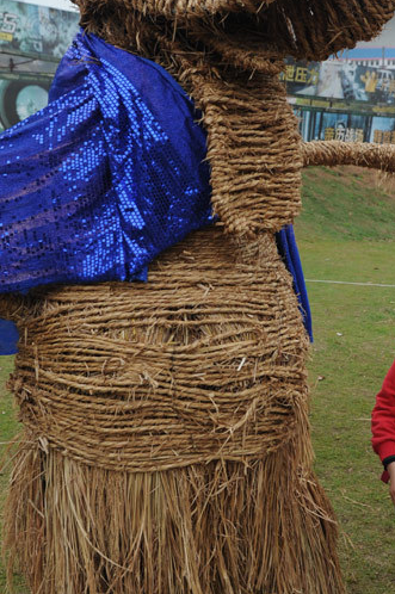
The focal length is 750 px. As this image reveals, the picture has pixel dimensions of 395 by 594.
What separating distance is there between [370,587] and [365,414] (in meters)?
1.52

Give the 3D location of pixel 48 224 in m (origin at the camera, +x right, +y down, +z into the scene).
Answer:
(-0.32, -0.16, 1.64)

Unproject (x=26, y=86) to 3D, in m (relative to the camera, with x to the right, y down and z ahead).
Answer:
(-2.97, -3.68, 13.03)

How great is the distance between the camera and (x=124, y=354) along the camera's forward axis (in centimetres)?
162

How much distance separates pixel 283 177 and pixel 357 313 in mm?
4336

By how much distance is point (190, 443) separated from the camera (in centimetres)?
166

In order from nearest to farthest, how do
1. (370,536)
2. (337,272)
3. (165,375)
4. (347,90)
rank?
1. (165,375)
2. (370,536)
3. (337,272)
4. (347,90)

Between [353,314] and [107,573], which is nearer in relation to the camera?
[107,573]

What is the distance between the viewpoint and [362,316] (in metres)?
5.84

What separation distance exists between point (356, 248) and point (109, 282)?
8290mm

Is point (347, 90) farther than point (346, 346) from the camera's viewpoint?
Yes

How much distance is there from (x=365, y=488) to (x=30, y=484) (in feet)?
5.67

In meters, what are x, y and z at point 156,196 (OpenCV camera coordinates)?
(-0.09, -0.23, 1.66)

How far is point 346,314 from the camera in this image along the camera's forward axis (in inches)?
233

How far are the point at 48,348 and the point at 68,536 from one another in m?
0.43

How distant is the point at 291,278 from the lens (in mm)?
1962

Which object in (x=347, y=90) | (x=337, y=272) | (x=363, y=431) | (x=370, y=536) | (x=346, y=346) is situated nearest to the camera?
(x=370, y=536)

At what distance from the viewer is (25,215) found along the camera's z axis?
64.2 inches

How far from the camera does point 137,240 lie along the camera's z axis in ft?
5.40

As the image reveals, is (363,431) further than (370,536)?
Yes

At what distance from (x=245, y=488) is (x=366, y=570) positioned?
109 cm

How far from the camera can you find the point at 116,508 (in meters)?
1.68

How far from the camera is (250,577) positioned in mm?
1786
